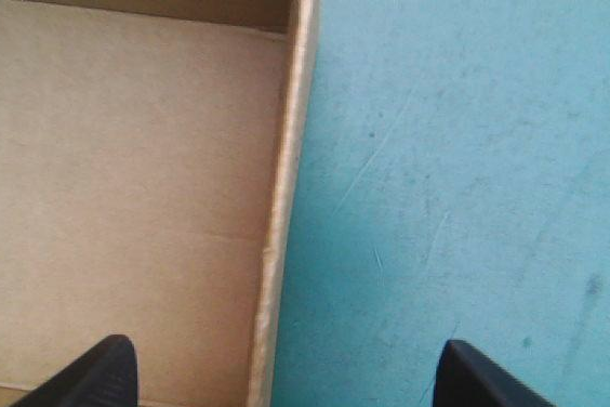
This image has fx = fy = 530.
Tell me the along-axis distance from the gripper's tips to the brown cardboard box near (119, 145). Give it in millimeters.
roughly 138 millimeters

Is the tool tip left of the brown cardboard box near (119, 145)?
no

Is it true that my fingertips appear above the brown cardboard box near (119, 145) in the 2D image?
no

